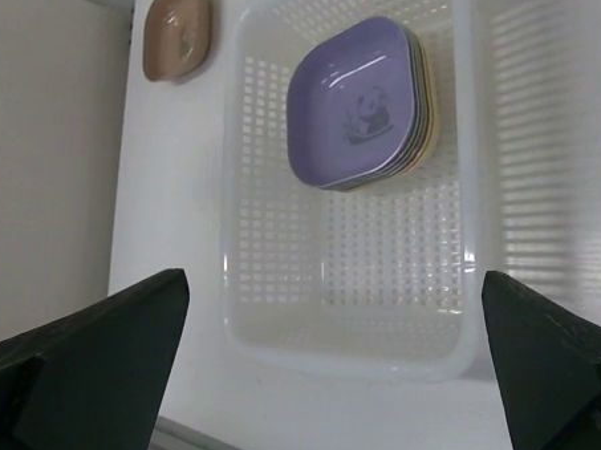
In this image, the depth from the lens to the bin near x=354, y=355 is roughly 40 cm.
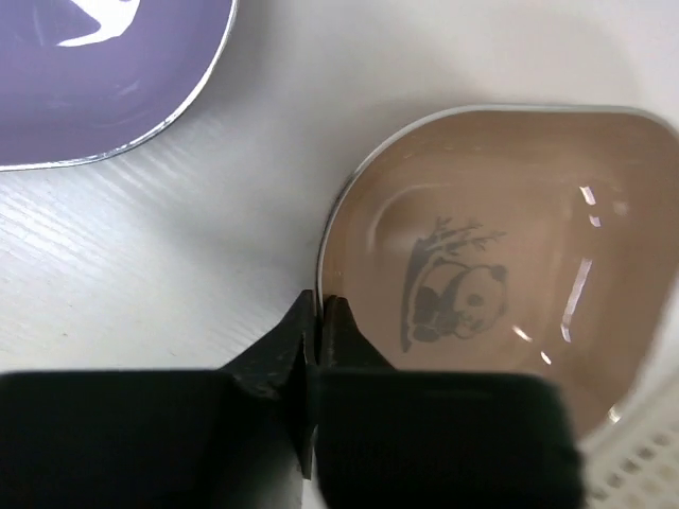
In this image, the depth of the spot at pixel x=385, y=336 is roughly 17 cm.
